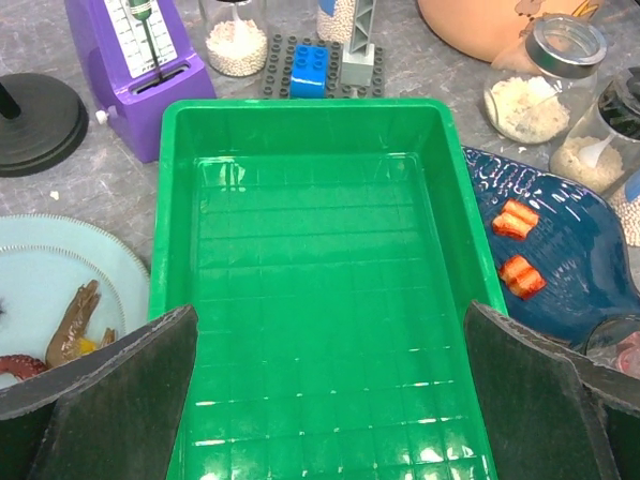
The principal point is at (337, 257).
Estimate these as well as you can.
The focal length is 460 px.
Give the coordinates of the purple metronome relative to where the fingertips meet when the gripper is closed, in millimetres, camera axes x forward, y right, z down.
Answer: [216, -156, -181]
